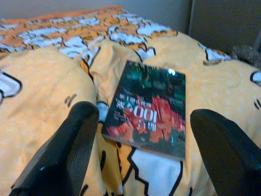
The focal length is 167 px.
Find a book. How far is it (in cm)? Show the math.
Pixel: (151, 108)
Endpoints: (114, 96), (185, 117)
Apparent span = sqrt((185 - 114)^2 + (117 - 96)^2) = 74 px
True span ≈ 13.8 cm
Depth = focal length * true span / apparent span = 167 * 13.8 / 74 = 31.1 cm
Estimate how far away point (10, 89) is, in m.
0.350
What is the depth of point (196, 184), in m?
0.258
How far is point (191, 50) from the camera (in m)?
0.491
